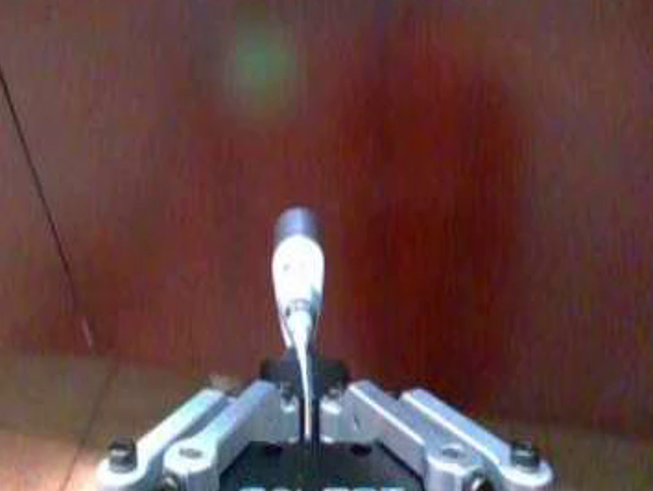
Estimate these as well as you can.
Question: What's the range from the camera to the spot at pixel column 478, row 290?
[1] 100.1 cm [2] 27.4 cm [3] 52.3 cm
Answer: [3]

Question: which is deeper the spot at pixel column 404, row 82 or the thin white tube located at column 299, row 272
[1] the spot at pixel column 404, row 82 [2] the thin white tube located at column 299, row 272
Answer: [1]

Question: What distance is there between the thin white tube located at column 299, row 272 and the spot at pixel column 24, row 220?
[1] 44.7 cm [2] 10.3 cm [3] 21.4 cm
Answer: [1]

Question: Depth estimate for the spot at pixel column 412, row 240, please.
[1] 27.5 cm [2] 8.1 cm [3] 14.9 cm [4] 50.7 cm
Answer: [4]

